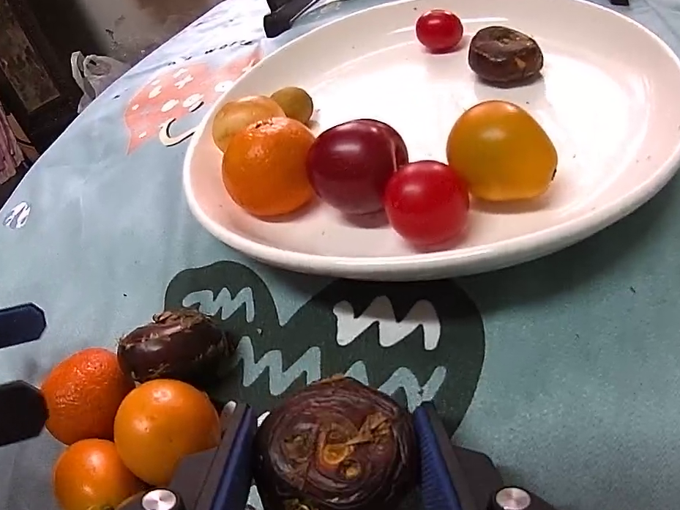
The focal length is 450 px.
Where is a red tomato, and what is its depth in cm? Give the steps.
Pixel: (427, 198)
Opposite edges: (387, 212), (468, 194)
Size in the image = √((468 − 387)² + (212 − 194)²) = 83 px
Actual size ≈ 2.8 cm
Depth = focal length × actual size ÷ size in the image = 450 × 2.8 ÷ 83 = 15.2 cm
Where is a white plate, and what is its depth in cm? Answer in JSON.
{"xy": [614, 102], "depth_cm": 17.4}
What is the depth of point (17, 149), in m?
1.474
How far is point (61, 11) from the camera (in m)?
1.097
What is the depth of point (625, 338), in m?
0.121
